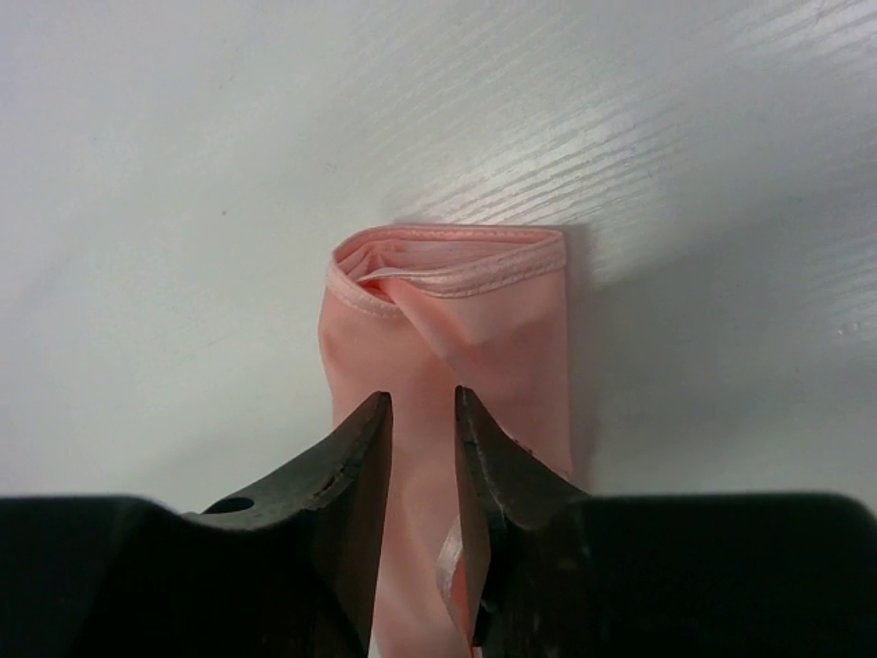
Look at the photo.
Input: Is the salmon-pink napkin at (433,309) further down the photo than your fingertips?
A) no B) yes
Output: A)
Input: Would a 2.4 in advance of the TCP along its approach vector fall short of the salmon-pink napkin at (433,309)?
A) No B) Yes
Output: A)
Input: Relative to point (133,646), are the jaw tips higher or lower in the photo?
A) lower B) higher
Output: B)
